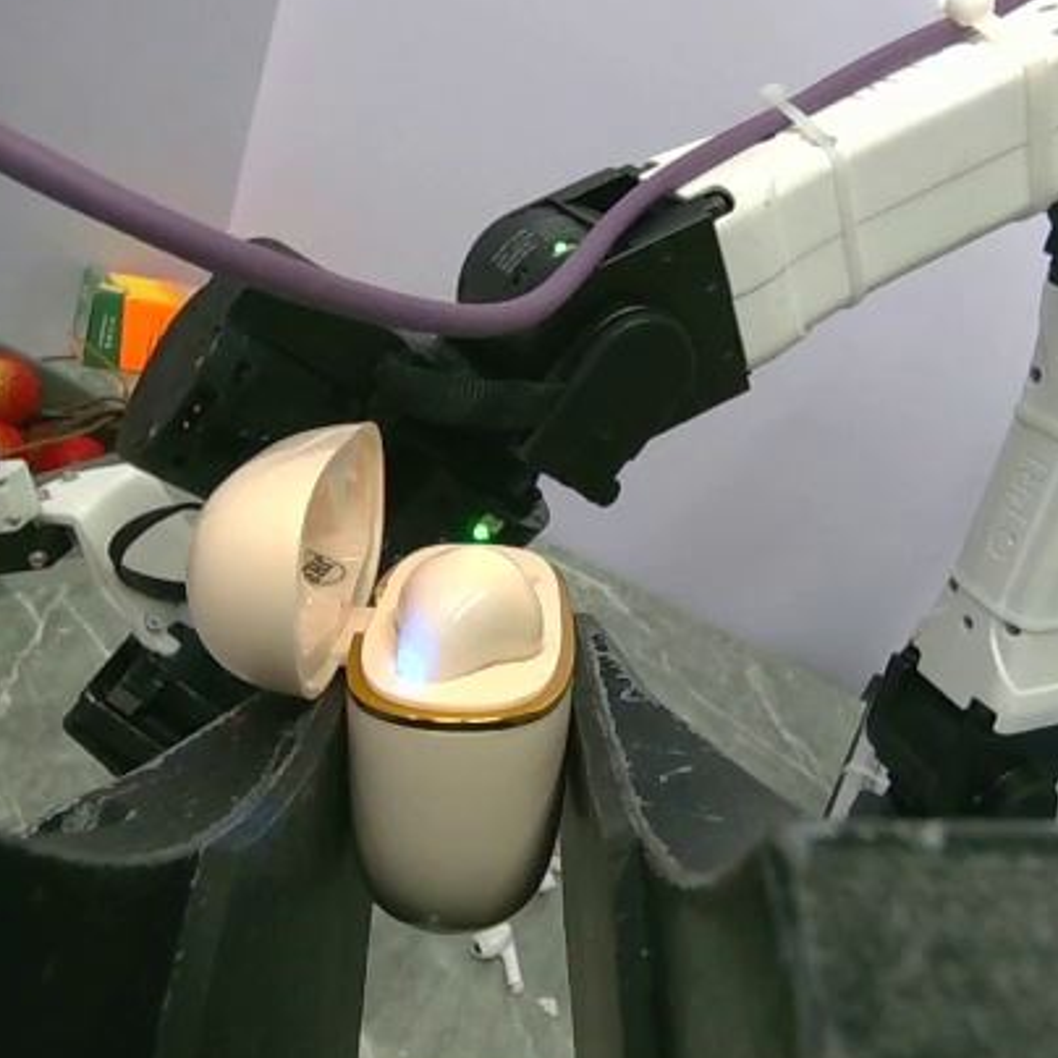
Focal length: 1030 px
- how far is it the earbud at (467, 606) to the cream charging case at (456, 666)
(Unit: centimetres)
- Around 0.6 centimetres.
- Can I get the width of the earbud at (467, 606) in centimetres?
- 1.4 centimetres or so.
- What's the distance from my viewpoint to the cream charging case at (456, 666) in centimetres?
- The camera is 9.7 centimetres from the cream charging case at (456, 666).
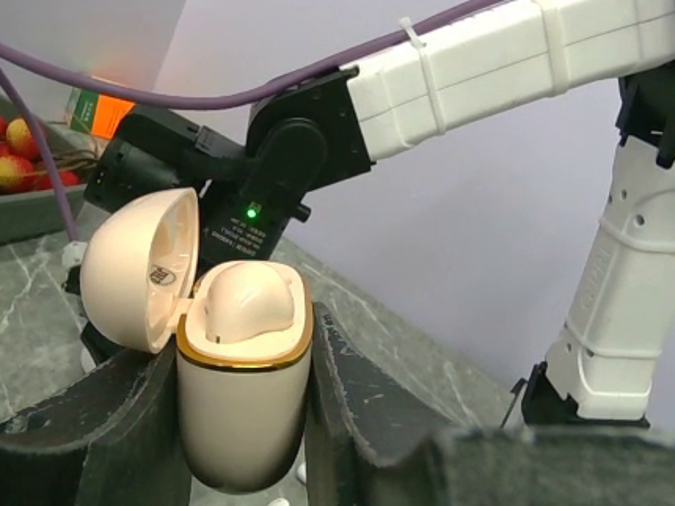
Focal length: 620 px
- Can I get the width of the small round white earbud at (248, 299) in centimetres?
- 1.4 centimetres or so.
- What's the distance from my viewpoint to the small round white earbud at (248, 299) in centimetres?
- The camera is 9.8 centimetres from the small round white earbud at (248, 299).
